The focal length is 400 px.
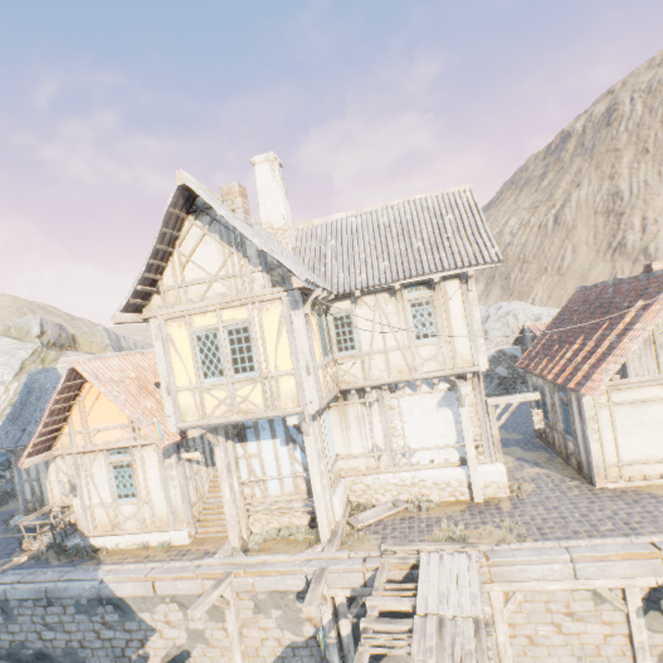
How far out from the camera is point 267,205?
14234mm

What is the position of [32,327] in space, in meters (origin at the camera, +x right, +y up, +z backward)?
(-29.04, 0.35, -38.59)

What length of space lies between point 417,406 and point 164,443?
7795mm

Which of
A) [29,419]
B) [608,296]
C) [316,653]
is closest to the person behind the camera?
[316,653]

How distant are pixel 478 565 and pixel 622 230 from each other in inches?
2349

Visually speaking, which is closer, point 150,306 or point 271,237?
point 150,306

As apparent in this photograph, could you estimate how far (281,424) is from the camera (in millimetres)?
12210

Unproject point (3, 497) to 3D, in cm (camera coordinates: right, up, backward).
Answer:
(-1740, -880, -2085)

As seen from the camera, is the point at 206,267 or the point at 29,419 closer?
the point at 206,267

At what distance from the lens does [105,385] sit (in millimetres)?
12073

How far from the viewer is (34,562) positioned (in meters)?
12.9

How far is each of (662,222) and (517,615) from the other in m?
58.3

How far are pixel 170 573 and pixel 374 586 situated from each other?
18.8 feet

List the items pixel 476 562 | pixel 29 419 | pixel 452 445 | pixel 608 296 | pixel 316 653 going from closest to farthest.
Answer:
pixel 476 562
pixel 316 653
pixel 452 445
pixel 608 296
pixel 29 419

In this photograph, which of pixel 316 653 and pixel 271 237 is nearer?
pixel 316 653

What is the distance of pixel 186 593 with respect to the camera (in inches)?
410

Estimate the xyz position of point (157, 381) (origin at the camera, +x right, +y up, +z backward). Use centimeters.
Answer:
(-626, -182, -1434)

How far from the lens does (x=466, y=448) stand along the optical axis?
40.2 feet

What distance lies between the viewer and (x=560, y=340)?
1568 centimetres

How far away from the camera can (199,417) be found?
34.0ft

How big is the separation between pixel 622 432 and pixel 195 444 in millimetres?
13407

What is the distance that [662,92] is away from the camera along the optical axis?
6669cm

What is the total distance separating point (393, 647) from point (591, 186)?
74180 millimetres
